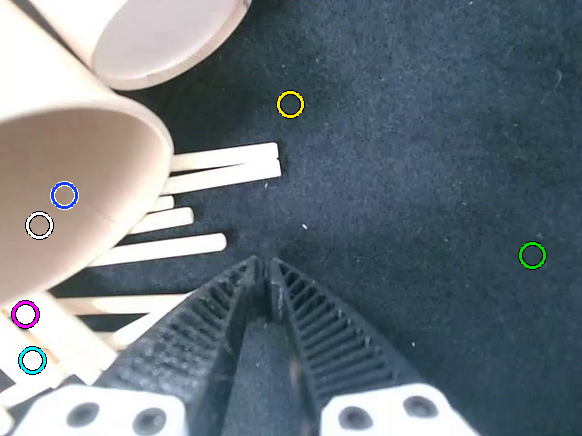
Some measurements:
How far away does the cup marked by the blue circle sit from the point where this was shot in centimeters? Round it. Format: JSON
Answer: {"value_cm": 14}
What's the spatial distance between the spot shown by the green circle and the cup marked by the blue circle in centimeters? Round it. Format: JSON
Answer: {"value_cm": 16}
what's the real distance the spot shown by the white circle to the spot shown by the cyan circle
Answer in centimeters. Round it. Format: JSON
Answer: {"value_cm": 5}
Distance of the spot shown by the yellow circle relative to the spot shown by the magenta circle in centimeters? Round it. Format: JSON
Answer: {"value_cm": 11}
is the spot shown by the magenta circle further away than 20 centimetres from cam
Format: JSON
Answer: {"value": false}
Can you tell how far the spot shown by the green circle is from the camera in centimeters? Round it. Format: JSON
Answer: {"value_cm": 14}
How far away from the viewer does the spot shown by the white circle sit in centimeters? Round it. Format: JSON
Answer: {"value_cm": 14}
